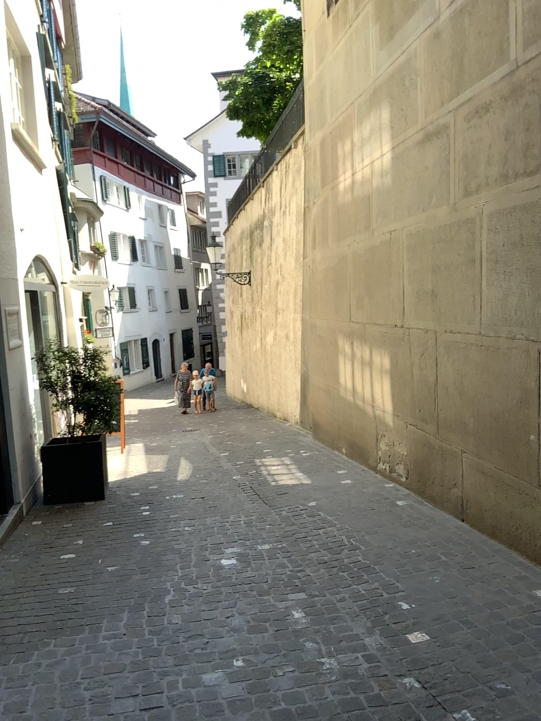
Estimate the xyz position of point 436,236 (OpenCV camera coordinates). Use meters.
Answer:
(1.31, -0.97, 4.77)

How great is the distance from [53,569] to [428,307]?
3.49 metres

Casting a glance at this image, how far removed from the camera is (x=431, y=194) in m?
4.84

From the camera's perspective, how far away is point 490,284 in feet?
13.2

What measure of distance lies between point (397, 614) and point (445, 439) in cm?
188

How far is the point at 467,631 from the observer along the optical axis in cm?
301

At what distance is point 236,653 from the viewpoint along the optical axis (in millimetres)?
2934

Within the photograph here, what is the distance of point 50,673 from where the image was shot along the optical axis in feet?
9.31

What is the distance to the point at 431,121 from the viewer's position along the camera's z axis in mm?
4789

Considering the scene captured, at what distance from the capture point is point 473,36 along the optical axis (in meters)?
4.12

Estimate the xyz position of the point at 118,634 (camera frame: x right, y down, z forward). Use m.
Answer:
(-0.81, 1.46, 3.19)

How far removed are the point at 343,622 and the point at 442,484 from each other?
6.65ft

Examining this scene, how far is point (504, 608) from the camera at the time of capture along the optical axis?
3.19m

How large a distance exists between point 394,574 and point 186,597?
51.2 inches

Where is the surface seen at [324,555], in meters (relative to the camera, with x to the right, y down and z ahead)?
(0.37, 1.37, 4.21)

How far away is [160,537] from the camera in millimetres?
4758

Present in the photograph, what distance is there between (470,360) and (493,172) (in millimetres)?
1304
